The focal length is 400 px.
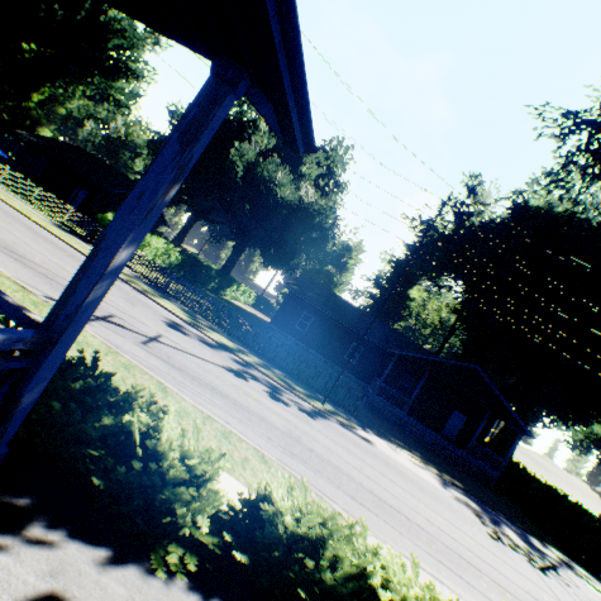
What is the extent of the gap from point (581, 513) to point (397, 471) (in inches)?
572

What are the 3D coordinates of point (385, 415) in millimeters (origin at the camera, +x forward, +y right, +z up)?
(31357, 6561, -8810)

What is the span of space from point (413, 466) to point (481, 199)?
48.0 m

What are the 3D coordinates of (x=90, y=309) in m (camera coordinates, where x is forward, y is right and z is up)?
(3.06, -1.56, -0.06)

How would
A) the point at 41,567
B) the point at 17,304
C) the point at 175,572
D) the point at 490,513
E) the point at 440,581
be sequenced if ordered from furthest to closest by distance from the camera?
the point at 490,513 → the point at 440,581 → the point at 175,572 → the point at 41,567 → the point at 17,304

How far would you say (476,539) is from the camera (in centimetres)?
1320

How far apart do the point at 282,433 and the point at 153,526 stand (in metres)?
7.10

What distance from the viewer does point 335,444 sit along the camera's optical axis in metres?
14.0

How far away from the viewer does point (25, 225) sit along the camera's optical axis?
59.1ft

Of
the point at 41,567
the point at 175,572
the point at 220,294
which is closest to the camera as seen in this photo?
the point at 41,567

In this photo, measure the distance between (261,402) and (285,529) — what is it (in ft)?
27.0

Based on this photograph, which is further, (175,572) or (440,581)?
(440,581)

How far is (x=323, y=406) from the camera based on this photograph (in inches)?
737

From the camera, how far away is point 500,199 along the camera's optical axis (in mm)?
55604

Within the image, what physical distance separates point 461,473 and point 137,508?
25.7 metres

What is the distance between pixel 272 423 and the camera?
12021 millimetres

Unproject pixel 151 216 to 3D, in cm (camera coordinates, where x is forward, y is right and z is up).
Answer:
(307, -113, 64)

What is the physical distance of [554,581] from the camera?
14.1 meters

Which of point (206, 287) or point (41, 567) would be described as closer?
point (41, 567)

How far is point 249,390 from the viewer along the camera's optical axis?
14063 mm

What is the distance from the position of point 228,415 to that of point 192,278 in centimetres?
2869

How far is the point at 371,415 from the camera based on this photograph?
87.1 feet

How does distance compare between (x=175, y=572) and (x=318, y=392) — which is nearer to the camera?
(x=175, y=572)
